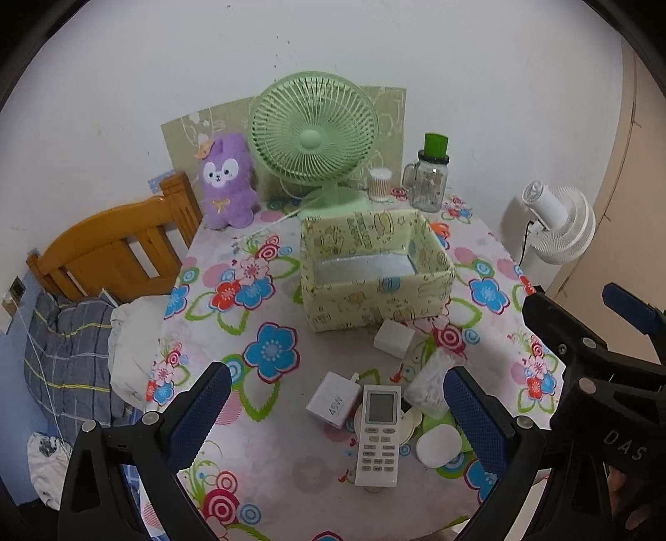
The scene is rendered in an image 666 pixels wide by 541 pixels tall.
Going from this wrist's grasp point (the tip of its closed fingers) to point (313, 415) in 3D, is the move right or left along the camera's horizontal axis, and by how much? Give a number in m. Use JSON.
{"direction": "left", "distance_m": 0.026}

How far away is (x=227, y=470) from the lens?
0.238 m

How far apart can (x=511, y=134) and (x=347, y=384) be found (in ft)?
2.734

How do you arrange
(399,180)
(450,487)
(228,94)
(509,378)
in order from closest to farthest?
(450,487) → (509,378) → (228,94) → (399,180)

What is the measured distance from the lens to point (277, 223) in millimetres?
563

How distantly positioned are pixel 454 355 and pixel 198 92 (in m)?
0.726

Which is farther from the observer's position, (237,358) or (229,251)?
(229,251)

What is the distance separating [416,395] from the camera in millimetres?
274

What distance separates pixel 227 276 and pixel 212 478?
0.352 metres

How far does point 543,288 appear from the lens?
1178 mm

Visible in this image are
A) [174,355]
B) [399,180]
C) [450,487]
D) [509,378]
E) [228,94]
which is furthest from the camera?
[399,180]

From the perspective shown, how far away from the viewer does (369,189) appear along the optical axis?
60.3 centimetres

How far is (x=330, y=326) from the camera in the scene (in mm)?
354

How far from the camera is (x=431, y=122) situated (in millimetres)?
525

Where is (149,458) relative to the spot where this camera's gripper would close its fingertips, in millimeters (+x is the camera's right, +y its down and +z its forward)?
(-53, 13, -85)

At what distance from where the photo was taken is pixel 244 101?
17.07 inches

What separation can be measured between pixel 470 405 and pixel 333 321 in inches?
10.61

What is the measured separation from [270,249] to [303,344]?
0.761 ft

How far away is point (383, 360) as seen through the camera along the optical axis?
0.334m

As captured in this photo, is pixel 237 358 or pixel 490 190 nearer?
pixel 237 358

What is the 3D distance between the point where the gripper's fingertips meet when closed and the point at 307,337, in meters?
0.239

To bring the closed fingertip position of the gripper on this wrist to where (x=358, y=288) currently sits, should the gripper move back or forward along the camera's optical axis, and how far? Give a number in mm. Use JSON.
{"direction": "forward", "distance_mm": 164}

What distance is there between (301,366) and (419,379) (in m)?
0.155

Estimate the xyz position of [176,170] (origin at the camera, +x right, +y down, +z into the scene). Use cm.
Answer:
(-41.4, -31.2, 51.5)

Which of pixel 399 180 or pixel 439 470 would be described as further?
pixel 399 180

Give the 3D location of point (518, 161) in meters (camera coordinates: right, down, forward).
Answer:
(0.609, -0.433, 0.609)

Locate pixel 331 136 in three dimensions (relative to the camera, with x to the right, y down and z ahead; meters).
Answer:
(-0.007, -0.238, 0.344)
